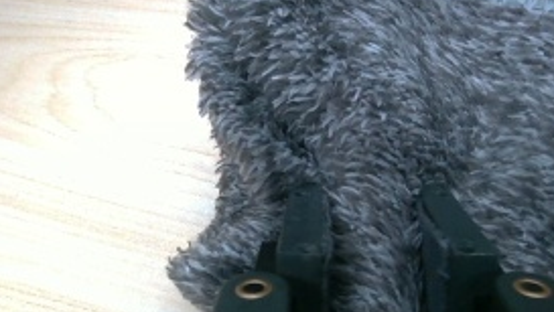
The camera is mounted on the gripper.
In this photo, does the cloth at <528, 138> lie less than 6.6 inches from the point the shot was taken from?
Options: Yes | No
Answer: Yes
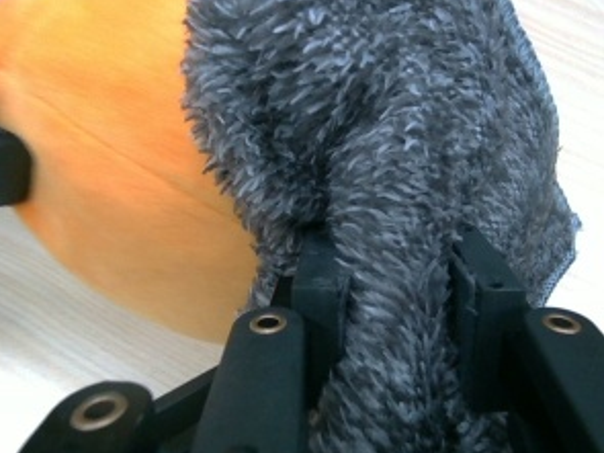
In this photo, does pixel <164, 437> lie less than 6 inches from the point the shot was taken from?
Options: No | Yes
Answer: Yes
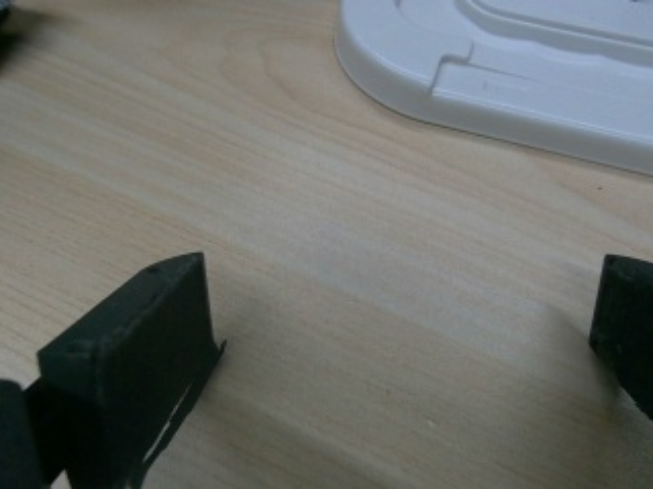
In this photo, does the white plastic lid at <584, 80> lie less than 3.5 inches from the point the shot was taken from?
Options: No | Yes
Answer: No
